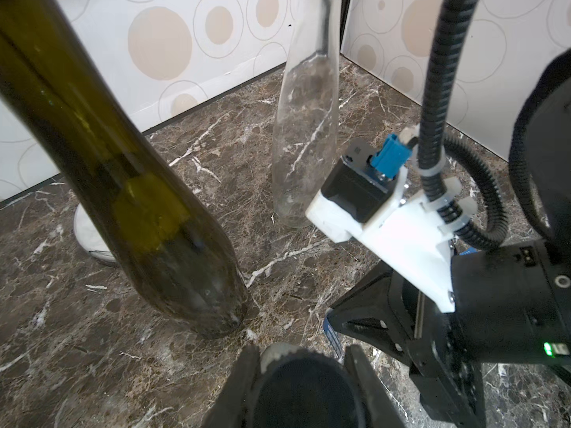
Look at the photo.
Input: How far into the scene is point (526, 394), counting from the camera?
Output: about 0.293 m
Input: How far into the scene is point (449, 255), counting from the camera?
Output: about 0.147 m
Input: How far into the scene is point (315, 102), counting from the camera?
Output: about 0.235 m
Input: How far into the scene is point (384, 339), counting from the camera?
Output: about 0.193 m
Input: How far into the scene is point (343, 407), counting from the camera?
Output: about 0.065 m
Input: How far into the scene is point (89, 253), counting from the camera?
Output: about 0.351 m
